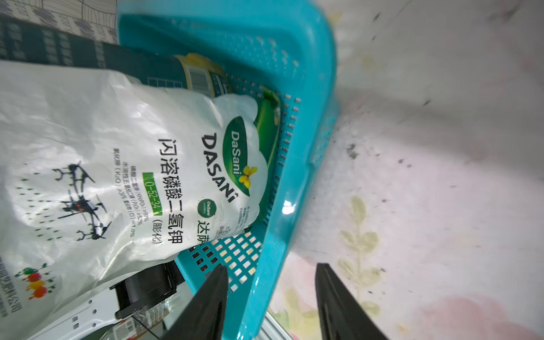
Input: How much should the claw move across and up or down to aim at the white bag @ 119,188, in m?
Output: 0.126m left / 0.001m up.
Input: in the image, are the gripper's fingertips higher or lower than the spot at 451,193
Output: Lower.
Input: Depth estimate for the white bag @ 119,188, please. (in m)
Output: 0.159m.
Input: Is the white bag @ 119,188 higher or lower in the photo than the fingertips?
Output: Higher.
